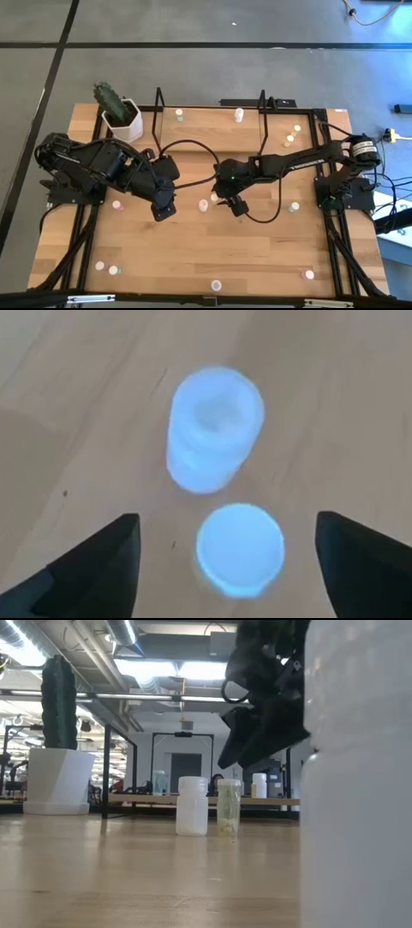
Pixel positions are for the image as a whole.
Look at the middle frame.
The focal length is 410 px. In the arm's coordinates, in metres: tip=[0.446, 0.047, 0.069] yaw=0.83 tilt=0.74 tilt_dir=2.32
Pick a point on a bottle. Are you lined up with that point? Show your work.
Bottle: at (240, 548)
Spot straight below the gripper: (231, 538)
Gap right in the picture: about 0.003 m
Gap up in the picture: about -0.003 m
Picture right, in the arm's axes = (cos(yaw), sin(yaw)) = (cos(0.83), sin(0.83)) = (0.675, 0.738)
Picture up, in the arm's axes = (-sin(yaw), cos(yaw)) = (-0.738, 0.675)
Move = gap right * picture right + gap up * picture up = 0.003 * (0.675, 0.738) + (-0.003) * (-0.738, 0.675) = (0.004, 0.000) m
Goal = tip + move = (0.446, 0.047) + (0.004, 0.000) = (0.450, 0.047) m
Length of the move = sqrt(0.004^2 + 0.000^2) = 0.004 m
Lined up (within 0.02 m)? 0.004 < 0.02, so yes
